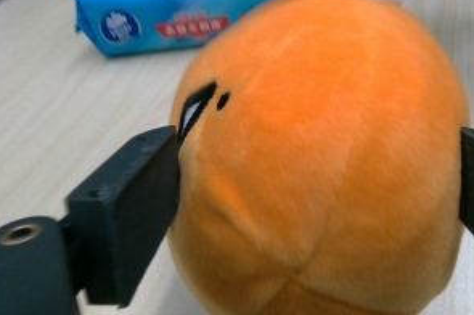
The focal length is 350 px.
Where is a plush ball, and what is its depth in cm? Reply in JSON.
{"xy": [318, 111], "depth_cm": 7.8}
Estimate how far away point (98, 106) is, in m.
0.27
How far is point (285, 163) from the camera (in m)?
0.07
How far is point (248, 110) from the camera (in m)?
0.08
